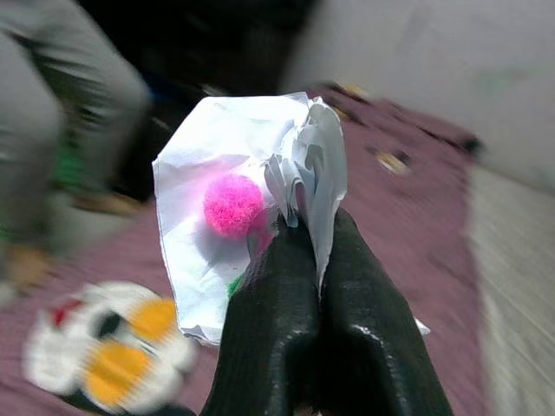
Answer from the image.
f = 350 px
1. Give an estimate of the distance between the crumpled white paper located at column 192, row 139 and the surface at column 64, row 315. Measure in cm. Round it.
It comes to 41 cm.
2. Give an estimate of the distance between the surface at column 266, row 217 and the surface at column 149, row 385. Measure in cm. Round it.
It comes to 36 cm.
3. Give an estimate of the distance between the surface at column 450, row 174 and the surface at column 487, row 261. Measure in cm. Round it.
It comes to 30 cm.
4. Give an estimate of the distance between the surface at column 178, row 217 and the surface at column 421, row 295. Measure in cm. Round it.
It comes to 57 cm.
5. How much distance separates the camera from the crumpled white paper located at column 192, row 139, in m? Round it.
Roughly 0.12 m from the viewpoint.
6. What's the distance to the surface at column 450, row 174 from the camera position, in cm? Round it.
About 100 cm.
